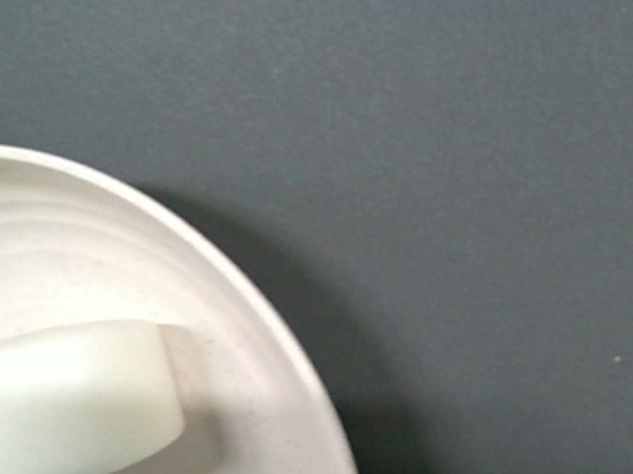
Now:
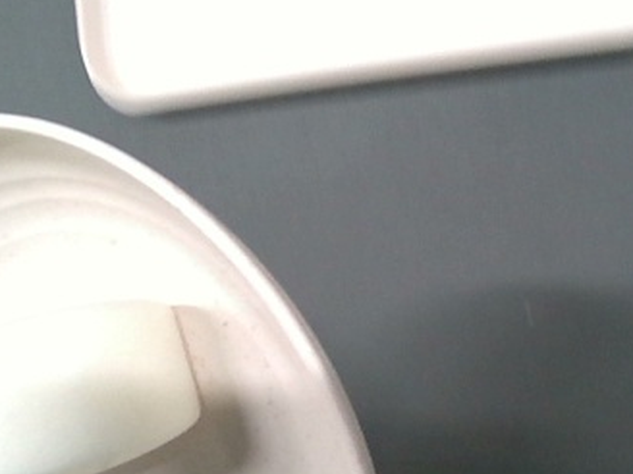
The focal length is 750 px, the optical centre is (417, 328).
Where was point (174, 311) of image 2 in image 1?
moved
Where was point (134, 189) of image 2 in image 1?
moved
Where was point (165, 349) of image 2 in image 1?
moved
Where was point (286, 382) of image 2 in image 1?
moved
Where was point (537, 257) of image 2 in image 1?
out of view
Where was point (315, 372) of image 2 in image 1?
moved
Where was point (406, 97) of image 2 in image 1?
out of view
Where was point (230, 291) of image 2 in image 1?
moved
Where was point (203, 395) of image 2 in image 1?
moved
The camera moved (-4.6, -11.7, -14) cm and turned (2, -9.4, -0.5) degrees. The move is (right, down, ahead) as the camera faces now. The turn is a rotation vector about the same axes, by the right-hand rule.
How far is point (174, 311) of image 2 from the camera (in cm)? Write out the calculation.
Match in image 1: it moved, so can't triangulate
Depth by eye ~ 18.3 cm
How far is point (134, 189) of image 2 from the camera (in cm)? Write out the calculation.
Match in image 1: it moved, so can't triangulate
Depth by eye ~ 17.2 cm
